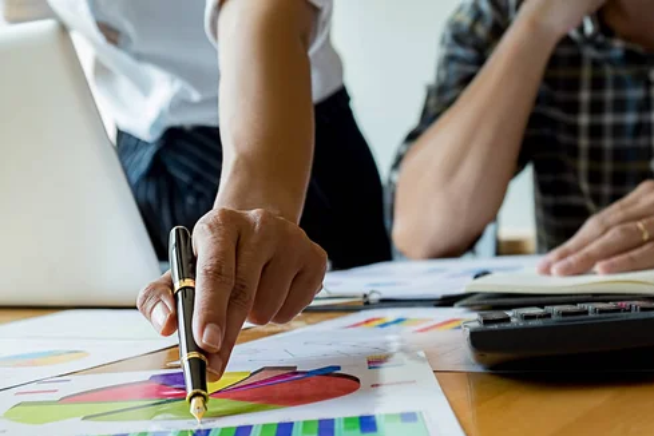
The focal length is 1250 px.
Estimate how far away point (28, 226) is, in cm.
110.3
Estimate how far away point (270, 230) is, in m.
0.893
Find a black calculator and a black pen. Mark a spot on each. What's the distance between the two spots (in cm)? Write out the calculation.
Black calculator: at (589, 336), depth ≈ 79.8 cm
Black pen: at (186, 320), depth ≈ 82.3 cm
Gap in the image plane ≈ 26.1 cm
Depth gap = 82.3 − 79.8 = 2.5 cm
Total distance = √(gap in the image plane² + depth gap²) = √(26.1² + 2.5²) = 26.2 cm
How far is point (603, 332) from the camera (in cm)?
79.8
